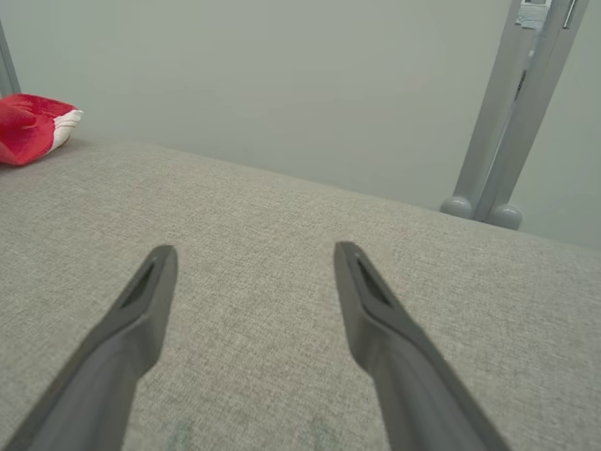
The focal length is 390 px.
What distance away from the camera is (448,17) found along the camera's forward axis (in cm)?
50.5

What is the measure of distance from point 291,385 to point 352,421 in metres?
0.025

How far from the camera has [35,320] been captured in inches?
6.63

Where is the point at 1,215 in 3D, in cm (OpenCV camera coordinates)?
(-20.2, -0.6, 23.9)

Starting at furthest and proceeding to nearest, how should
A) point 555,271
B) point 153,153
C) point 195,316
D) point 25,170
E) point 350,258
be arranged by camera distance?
1. point 153,153
2. point 25,170
3. point 555,271
4. point 195,316
5. point 350,258

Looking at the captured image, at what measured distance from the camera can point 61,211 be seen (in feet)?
0.818

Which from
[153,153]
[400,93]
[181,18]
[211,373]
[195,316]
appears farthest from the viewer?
[181,18]

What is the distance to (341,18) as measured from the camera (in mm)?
545

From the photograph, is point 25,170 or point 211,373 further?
point 25,170

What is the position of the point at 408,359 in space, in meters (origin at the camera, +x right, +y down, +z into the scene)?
(0.020, 0.025, 0.076)

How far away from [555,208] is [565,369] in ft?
1.507

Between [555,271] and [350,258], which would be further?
[555,271]

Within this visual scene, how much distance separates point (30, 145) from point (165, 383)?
0.908 feet

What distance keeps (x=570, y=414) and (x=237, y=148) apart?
2.041ft

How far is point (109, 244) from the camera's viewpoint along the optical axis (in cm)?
22.1

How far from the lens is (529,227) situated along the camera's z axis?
0.595 m

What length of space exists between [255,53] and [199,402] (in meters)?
0.576

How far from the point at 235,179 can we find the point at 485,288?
0.194 meters

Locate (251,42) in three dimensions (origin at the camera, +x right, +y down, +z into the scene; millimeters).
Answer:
(-75, -284, 604)

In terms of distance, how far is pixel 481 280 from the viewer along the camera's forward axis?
9.12 inches

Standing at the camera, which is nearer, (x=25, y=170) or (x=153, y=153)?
(x=25, y=170)

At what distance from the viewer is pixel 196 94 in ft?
2.241

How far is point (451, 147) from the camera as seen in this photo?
0.577 m
